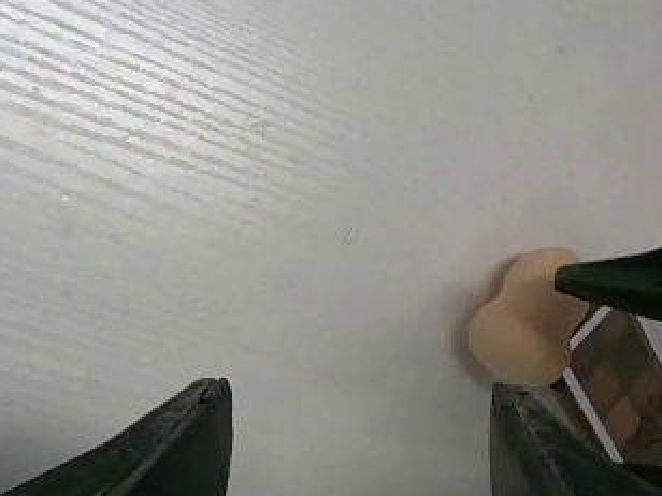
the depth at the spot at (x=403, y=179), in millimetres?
311 mm

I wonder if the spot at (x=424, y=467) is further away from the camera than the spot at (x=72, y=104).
yes

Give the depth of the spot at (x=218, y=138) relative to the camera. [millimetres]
280 mm

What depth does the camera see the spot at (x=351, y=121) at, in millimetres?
302 mm

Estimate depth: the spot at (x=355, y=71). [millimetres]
302 mm

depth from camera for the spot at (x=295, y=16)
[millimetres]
291 mm

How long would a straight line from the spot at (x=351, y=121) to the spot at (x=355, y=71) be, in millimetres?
17 mm

